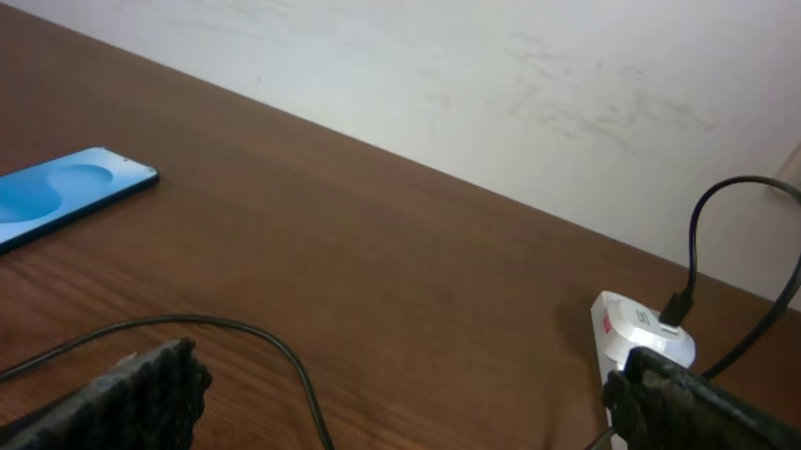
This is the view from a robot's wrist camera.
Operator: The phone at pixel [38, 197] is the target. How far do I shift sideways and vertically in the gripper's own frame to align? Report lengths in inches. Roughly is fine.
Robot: left by 11in, down by 3in
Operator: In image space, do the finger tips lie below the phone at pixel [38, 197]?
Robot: yes
